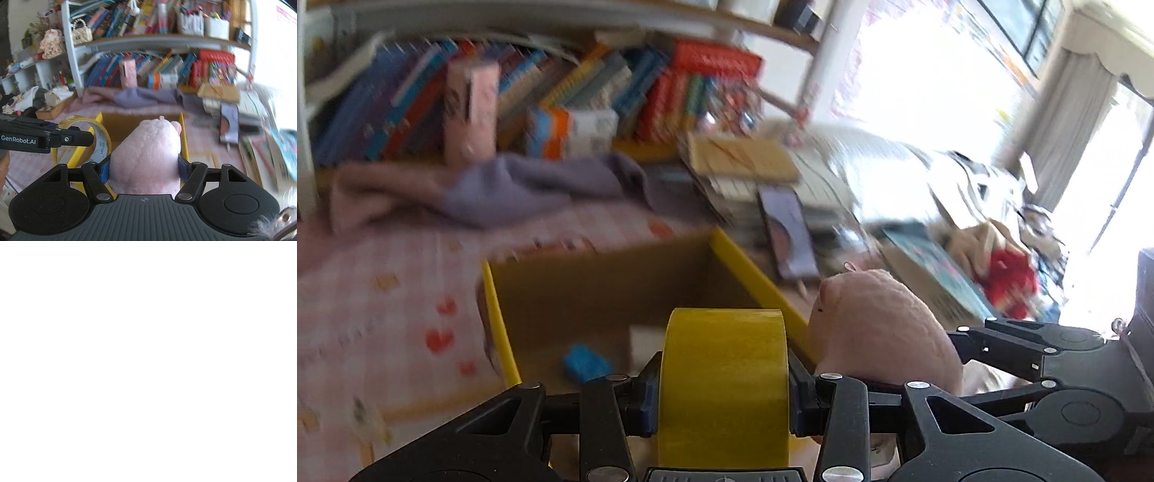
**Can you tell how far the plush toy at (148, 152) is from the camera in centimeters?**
10.7 cm

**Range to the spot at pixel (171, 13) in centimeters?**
49.9 cm

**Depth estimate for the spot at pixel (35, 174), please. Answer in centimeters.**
34.0 cm

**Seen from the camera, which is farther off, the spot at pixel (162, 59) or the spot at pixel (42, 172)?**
The spot at pixel (162, 59)

